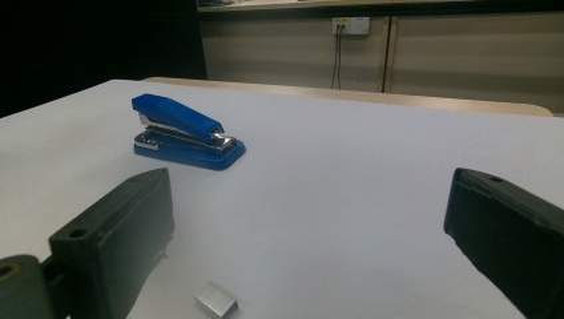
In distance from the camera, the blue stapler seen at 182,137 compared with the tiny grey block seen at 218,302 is farther.
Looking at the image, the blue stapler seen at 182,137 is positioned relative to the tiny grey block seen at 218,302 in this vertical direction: up.
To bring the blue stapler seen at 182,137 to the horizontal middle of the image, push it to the right.
